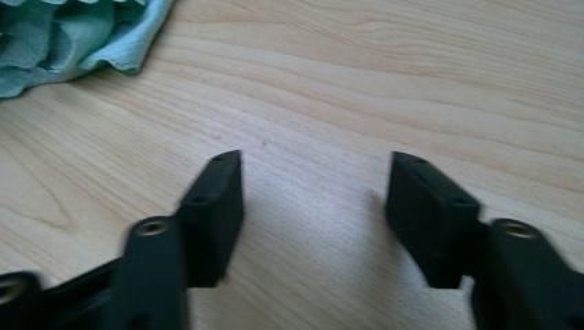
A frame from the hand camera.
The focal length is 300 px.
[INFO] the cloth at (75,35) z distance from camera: 0.126 meters
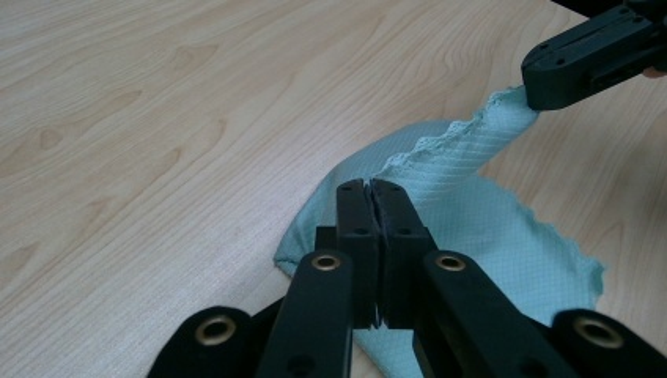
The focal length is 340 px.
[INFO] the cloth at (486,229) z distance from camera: 0.187 meters
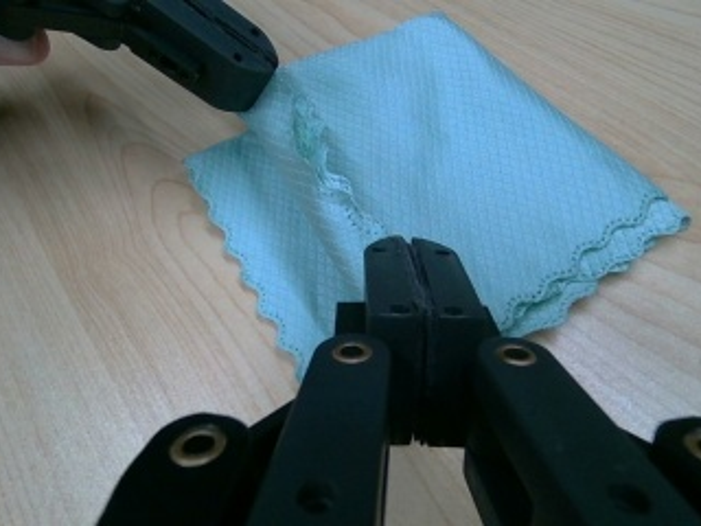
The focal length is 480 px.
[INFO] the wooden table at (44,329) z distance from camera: 0.158 meters
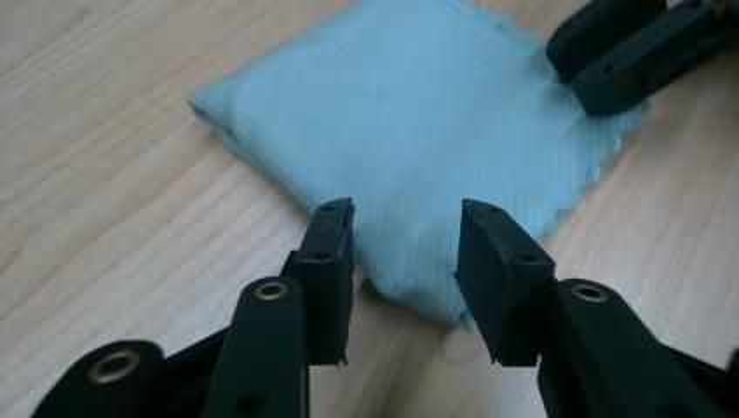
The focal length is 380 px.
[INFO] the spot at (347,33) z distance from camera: 0.158 meters
